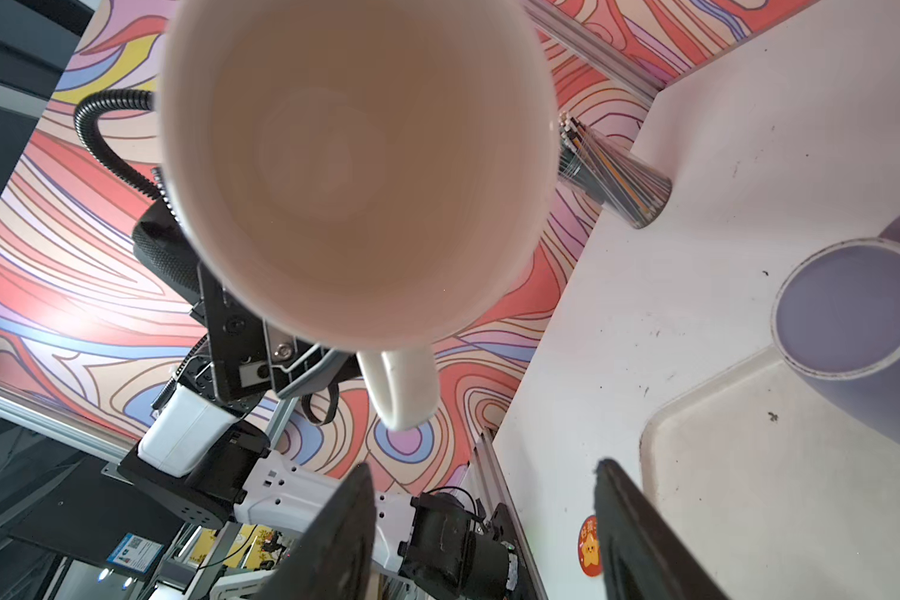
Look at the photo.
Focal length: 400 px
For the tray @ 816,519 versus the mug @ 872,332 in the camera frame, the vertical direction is down.
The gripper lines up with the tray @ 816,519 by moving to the right.
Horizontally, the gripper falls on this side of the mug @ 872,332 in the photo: left
